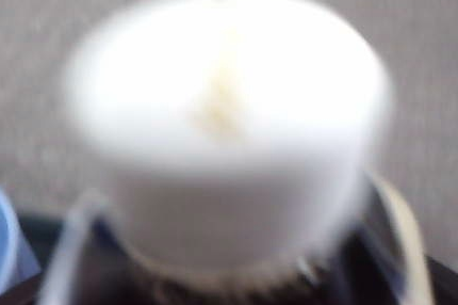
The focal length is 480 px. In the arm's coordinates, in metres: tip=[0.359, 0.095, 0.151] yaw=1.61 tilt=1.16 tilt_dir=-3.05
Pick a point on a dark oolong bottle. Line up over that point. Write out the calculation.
Dark oolong bottle: at (238, 270)
Going straight down, the gripper lands at: (249, 273)
Gap right in the picture ≈ 0.002 m
Gap up in the picture ≈ -0.025 m
Picture right, in the arm's axes = (cos(yaw), sin(yaw)) = (cos(1.61), sin(1.61)) = (-0.039, 0.999)
Picture up, in the arm's axes = (-sin(yaw), cos(yaw)) = (-0.999, -0.039)
Move = gap right × picture right + gap up × picture up = 0.002 × (-0.039, 0.999) + (-0.025) × (-0.999, -0.039) = (0.025, 0.003) m
New position = tip + move = (0.359, 0.095) + (0.025, 0.003) = (0.384, 0.098) m
Distance to move = √(0.025² + 0.003²) = 0.025 m
Lined up before the move (within 0.02 m)? 0.025 ≥ 0.02, so no
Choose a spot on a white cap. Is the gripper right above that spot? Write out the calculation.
White cap: at (230, 105)
Going straight down, the gripper lands at: (249, 273)
Gap right in the picture ≈ -0.008 m
Gap up in the picture ≈ 0.076 m
Picture right, in the arm's axes = (cos(yaw), sin(yaw)) = (cos(1.61), sin(1.61)) = (-0.039, 0.999)
Picture up, in the arm's axes = (-sin(yaw), cos(yaw)) = (-0.999, -0.039)
Move = gap right × picture right + gap up × picture up = -0.008 × (-0.039, 0.999) + 0.076 × (-0.999, -0.039) = (-0.076, -0.011) m
New position = tip + move = (0.359, 0.095) + (-0.076, -0.011) = (0.283, 0.084) m
Distance to move = √((-0.076)² + (-0.011)²) = 0.077 m
Lined up (within 0.02 m)? 0.077 ≥ 0.02, so no
